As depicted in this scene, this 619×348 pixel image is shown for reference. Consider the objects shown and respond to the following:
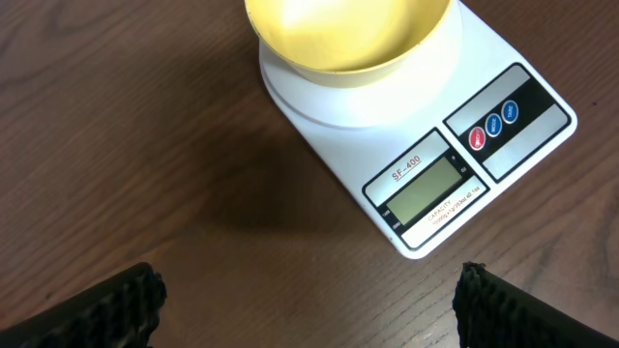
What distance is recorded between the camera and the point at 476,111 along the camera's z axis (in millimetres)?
213

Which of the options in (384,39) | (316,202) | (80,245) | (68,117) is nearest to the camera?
(384,39)

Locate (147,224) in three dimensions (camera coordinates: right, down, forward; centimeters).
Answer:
(-13.4, 4.2, 25.4)

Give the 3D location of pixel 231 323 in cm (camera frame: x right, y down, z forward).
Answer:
(-5.9, 11.0, 23.0)

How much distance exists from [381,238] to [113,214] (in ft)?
0.717

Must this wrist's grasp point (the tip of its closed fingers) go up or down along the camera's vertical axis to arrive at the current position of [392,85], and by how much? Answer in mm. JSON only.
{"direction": "up", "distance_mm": 92}

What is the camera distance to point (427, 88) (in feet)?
0.693

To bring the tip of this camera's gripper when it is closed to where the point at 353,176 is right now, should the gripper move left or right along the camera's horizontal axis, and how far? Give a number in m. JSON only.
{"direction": "right", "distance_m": 0.029}

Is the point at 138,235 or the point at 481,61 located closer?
the point at 481,61

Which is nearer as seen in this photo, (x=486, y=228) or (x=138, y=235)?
(x=486, y=228)

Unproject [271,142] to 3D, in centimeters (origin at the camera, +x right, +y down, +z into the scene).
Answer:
(-3.3, -2.5, 25.1)

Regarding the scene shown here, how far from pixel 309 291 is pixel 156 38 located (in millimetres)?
259

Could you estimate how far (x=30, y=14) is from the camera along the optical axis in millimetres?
313

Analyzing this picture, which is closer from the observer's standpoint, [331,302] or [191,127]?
[331,302]

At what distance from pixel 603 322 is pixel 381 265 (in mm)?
142

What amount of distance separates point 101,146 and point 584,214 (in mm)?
379

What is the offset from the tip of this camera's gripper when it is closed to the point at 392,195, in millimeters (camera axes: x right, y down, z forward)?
(55, -19, 116)

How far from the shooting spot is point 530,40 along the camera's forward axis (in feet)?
0.778

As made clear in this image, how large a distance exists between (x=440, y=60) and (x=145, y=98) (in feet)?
0.796

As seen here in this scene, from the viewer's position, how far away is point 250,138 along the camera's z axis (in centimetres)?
25.5

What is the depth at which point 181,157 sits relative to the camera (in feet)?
0.853

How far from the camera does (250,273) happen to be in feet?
0.771

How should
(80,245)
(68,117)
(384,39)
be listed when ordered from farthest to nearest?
(68,117)
(80,245)
(384,39)

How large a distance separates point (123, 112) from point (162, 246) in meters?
0.126

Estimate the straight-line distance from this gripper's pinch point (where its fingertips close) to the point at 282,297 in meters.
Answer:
0.146

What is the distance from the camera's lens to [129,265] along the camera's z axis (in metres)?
0.250

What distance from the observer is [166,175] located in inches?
10.20
